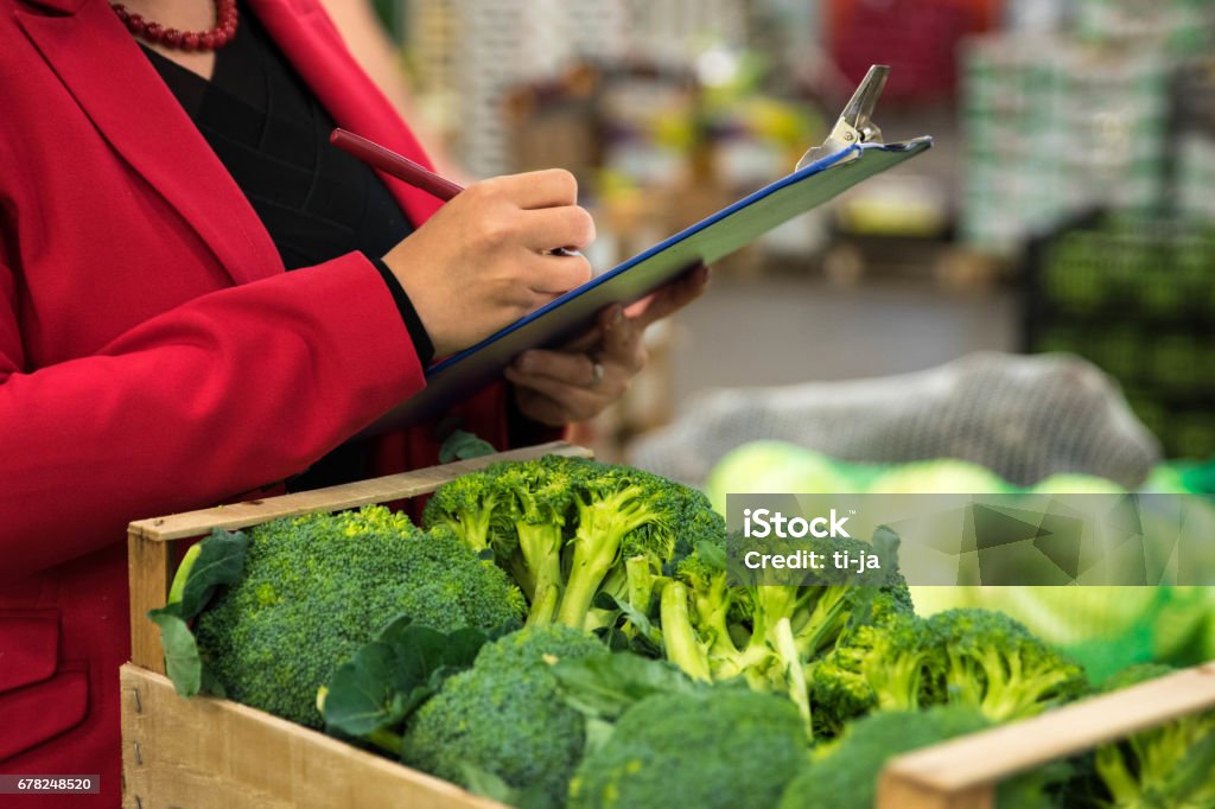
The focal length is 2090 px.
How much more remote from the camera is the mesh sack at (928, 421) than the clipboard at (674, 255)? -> roughly 117.1 centimeters
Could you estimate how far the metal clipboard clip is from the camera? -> roughly 96.8 centimeters
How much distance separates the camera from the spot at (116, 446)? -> roughly 91.3 centimeters
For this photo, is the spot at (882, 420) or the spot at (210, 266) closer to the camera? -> the spot at (210, 266)
